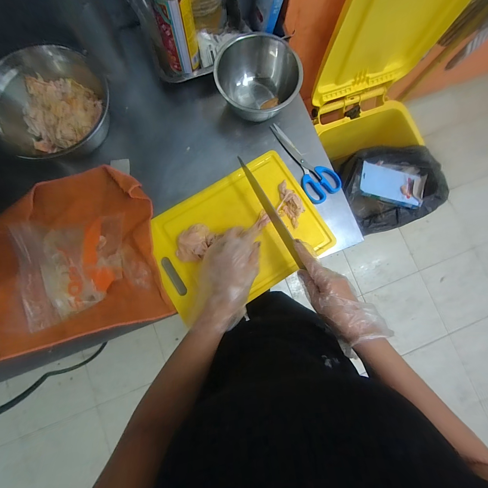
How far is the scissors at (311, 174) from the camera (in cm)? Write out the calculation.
Edges: (273, 123), (326, 198)
Physical size across the line of sight ≈ 20.2 cm
Size in the image = √((326 - 273)² + (198 - 123)²) = 92 px
Focal length ≈ 220 px
Distance from the camera = focal length × physical size / size in the image = 220 × 20.2 / 92 = 48.3 cm
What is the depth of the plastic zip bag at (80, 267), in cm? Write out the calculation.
Edges: (20, 297), (147, 265)
Physical size across the line of sight ≈ 23.1 cm
Size in the image = √((147 - 20)² + (297 - 265)²) = 131 px
Distance from the camera = focal length × physical size / size in the image = 220 × 23.1 / 131 = 38.8 cm
